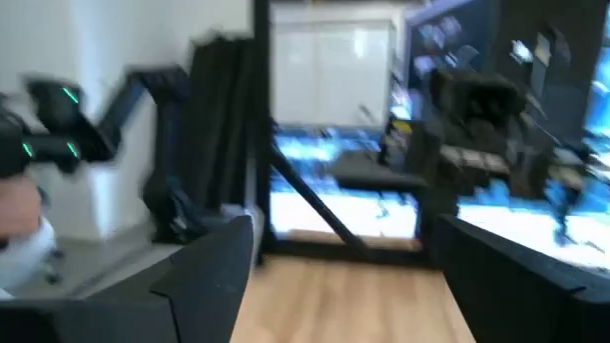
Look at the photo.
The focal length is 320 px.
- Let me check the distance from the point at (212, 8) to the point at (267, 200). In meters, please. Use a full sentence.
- A string stretched from the point at (212, 8) to the point at (267, 200) would measure 2.922 meters.
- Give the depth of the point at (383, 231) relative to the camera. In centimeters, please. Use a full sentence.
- From where the picture was taken, the point at (383, 231) is about 85.1 centimeters away.
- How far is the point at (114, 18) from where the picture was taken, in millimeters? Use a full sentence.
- The range from the camera to the point at (114, 18) is 2372 millimeters.
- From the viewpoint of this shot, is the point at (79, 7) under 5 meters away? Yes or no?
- Yes
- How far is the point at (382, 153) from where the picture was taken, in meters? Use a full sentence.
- Along the camera's viewing axis, the point at (382, 153) is 0.355 meters out.
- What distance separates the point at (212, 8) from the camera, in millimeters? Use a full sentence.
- From the viewpoint of this photo, the point at (212, 8) is 3017 millimeters away.
